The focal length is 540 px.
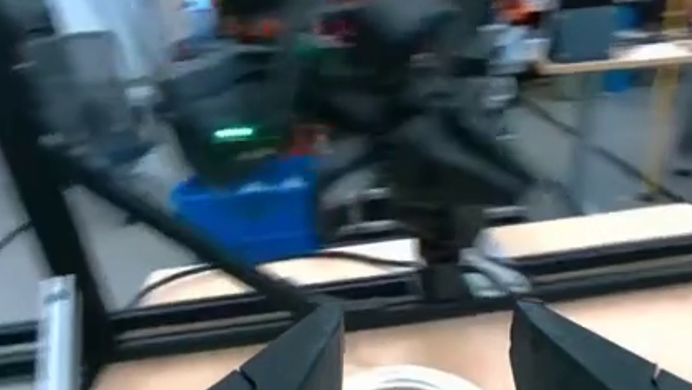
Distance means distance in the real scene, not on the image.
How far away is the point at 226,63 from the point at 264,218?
1.779 m

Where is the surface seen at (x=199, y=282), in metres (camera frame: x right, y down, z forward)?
(-0.179, 0.109, 0.661)

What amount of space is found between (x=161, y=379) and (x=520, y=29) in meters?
1.934

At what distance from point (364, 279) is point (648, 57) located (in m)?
1.820

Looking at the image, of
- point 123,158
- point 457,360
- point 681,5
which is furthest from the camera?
point 123,158

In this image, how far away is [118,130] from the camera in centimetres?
297.2

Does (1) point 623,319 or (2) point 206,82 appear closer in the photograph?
(2) point 206,82

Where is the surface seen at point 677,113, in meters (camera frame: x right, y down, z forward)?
(1.827, -0.447, 2.864)

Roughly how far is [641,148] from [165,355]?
324.8cm

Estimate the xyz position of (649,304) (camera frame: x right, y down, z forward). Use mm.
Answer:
(317, 114, 533)

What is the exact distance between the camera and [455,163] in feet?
1.029

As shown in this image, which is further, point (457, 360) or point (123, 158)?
point (123, 158)

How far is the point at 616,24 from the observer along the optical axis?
76.69 inches

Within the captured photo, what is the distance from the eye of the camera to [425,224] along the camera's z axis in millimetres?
495

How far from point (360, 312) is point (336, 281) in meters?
0.071

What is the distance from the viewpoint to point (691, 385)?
0.213 ft

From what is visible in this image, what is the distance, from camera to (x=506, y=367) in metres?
0.475

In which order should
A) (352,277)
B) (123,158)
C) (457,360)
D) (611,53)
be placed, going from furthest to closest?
(123,158), (611,53), (352,277), (457,360)

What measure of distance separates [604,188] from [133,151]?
2502 mm

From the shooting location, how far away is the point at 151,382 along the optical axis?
0.515 metres

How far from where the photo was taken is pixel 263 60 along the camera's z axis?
335 millimetres

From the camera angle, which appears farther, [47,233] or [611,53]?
[611,53]

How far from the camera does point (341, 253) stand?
69.7 cm
